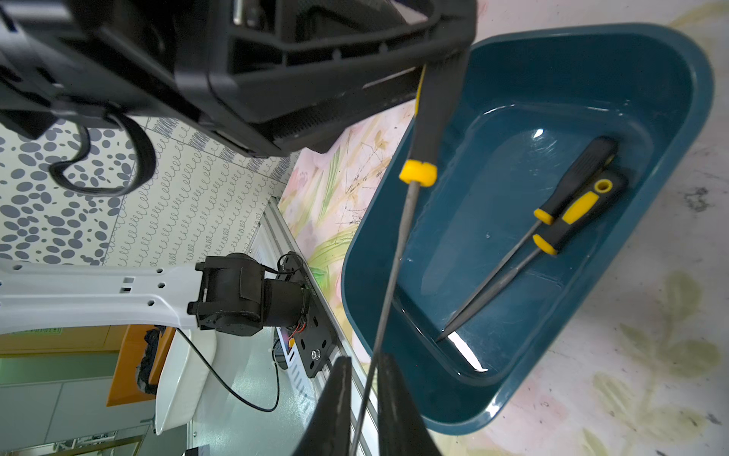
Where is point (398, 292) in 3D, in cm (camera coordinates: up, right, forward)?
(-6.9, 4.1, 27.5)

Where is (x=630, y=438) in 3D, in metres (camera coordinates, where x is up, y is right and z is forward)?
(-0.112, 0.150, 0.142)

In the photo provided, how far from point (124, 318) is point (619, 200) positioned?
440 mm

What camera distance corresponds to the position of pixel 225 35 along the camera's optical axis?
0.07 metres

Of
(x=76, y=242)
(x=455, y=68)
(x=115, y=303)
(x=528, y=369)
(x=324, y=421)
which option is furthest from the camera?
(x=76, y=242)

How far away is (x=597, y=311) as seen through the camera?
163 millimetres

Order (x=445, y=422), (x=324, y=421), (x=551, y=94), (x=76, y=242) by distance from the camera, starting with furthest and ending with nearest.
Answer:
(x=76, y=242), (x=551, y=94), (x=445, y=422), (x=324, y=421)

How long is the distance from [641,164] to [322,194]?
0.38 metres

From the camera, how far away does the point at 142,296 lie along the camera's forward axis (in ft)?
0.91

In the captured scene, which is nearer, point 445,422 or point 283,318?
point 445,422

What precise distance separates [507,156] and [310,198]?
34.4 centimetres

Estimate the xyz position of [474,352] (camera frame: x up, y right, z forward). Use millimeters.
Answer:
(-98, 93, 208)

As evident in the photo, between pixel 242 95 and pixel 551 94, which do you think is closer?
pixel 242 95

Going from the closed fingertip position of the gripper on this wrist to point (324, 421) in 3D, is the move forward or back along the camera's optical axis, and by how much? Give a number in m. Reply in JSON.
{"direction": "back", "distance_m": 0.031}

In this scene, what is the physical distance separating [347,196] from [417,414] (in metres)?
0.34

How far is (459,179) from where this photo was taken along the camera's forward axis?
0.25 m

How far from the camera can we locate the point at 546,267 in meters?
0.19

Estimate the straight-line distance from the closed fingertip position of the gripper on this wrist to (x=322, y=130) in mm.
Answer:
90

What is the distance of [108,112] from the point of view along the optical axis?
9.3 centimetres

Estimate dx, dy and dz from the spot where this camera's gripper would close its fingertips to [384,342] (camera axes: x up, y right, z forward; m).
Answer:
(-0.042, 0.019, 0.118)

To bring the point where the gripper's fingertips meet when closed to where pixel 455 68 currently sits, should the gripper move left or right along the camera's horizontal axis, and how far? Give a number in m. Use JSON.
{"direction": "right", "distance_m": 0.032}

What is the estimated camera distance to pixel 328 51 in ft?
0.24

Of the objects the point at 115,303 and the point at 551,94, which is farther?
the point at 115,303

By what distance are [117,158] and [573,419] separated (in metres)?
0.68

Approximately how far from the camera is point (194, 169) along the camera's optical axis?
20.76 inches

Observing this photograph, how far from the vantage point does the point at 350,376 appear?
0.08m
